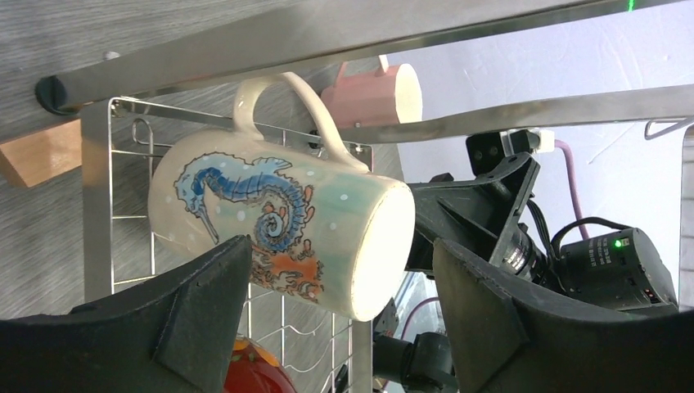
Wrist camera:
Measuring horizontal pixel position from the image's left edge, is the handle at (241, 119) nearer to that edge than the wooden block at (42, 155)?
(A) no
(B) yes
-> A
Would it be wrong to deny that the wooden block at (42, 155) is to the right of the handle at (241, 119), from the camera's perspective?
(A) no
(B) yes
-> A
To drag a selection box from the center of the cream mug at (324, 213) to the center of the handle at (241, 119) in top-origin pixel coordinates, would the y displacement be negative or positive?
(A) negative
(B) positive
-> A
